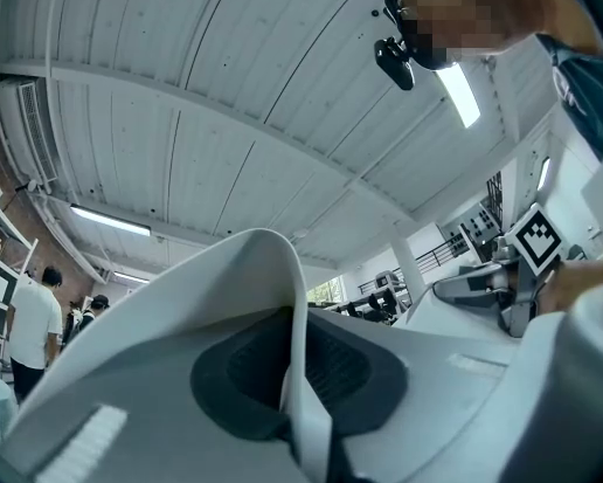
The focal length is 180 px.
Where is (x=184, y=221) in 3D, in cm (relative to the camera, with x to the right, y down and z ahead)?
(-174.2, -26.6, 228.7)

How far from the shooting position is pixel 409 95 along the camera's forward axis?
117.6cm

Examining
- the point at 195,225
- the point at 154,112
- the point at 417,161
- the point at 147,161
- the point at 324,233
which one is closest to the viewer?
the point at 154,112

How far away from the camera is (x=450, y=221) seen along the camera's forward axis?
6.686m

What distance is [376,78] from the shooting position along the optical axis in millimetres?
1064

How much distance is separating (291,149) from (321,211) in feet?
4.001

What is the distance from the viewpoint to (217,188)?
1890mm

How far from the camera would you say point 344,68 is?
99.3 centimetres

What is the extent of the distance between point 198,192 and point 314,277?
10.959 feet

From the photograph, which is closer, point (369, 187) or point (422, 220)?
point (369, 187)

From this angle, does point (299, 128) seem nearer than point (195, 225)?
Yes

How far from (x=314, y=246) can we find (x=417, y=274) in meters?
1.847

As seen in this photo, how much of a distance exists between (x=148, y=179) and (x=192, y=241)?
1.108 m

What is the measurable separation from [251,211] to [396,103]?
2.099 m

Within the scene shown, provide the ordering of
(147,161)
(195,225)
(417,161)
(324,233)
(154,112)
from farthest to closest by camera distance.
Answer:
(324,233), (195,225), (417,161), (147,161), (154,112)

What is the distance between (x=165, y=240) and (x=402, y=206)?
13.457ft

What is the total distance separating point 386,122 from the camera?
1415 millimetres

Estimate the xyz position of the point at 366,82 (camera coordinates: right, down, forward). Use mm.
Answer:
(571, -1336, 1094)

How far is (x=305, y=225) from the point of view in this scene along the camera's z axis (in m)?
2.717

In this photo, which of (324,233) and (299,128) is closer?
(299,128)

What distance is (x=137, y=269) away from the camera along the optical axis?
311.0 centimetres

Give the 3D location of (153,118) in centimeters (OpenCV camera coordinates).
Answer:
(-134.9, -108.5, 105.5)

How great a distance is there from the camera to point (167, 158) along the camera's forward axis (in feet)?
4.685
